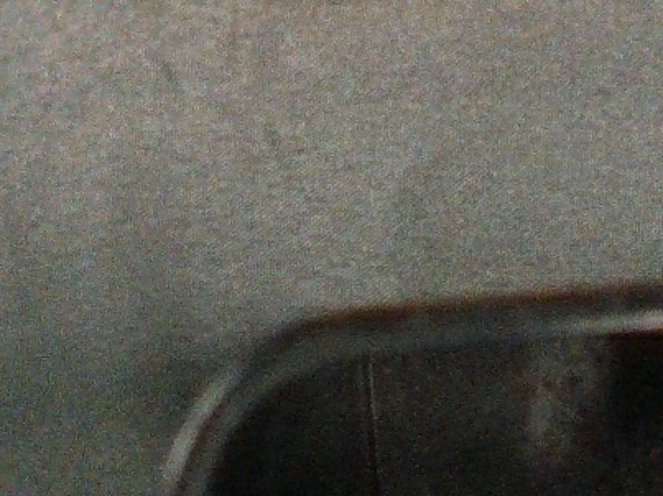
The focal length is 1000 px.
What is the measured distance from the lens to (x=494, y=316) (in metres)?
0.17

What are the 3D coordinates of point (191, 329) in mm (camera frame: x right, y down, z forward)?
(-24, 14, 176)

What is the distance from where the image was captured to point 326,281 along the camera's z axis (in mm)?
174

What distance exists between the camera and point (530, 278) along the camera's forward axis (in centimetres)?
17.1

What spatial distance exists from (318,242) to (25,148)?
53 mm

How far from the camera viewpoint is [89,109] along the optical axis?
17.9 centimetres

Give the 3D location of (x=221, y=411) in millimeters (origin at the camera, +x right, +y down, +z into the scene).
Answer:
(-19, 29, 174)

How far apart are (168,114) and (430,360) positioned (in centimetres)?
6.2

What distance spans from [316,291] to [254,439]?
0.03 meters

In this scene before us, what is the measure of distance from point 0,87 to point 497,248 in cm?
9.1

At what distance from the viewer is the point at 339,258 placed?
17.4 centimetres

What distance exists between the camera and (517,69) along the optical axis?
173 millimetres

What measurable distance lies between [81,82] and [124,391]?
54mm

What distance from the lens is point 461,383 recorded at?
170 mm

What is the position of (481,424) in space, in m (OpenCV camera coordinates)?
(0.026, 0.030, 0.169)

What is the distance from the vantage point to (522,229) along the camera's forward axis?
17.2cm

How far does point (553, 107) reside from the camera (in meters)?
0.17
